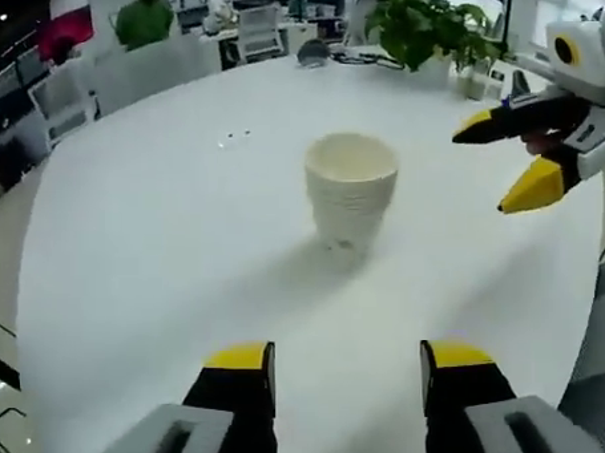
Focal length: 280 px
Q1. The spot at pixel column 251, row 181 from the potted green plant at column 426, row 25, distance? (in mm)
A1. 565 mm

Q2. Which has the lower depth value, the potted green plant at column 426, row 25 or the spot at pixel column 152, row 211?
A2. the spot at pixel column 152, row 211

Q3. Looking at this photo, what's the depth of the round white table at column 180, row 239? (in mm)
A3. 324 mm

